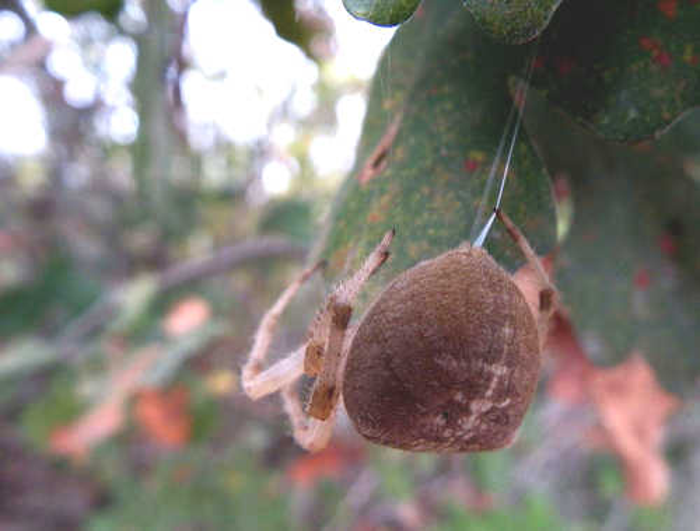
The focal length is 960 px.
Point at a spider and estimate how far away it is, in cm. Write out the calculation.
Pixel: (416, 355)
Endpoints: (245, 388), (548, 321)
Size in the image = √((548 - 245)² + (388 - 321)²) = 310 px
Actual size ≈ 2.1 cm
Depth = focal length × actual size / size in the image = 960 × 2.1 / 310 = 6.5 cm
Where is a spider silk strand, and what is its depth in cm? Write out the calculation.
Pixel: (499, 152)
Endpoints: (479, 245), (535, 46)
Size in the image = √((535 - 479)² + (245 - 46)²) = 207 px
Actual size ≈ 1.4 cm
Depth = focal length × actual size / size in the image = 960 × 1.4 / 207 = 6.5 cm
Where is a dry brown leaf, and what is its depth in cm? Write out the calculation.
Pixel: (616, 409)
Endpoints: (555, 315), (668, 491)
Size in the image = √((668 - 555)² + (491 - 315)²) = 209 px
Actual size ≈ 2.5 cm
Depth = focal length × actual size / size in the image = 960 × 2.5 / 209 = 11.5 cm
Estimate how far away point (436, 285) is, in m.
0.064
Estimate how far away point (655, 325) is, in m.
0.083
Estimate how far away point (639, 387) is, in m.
0.112
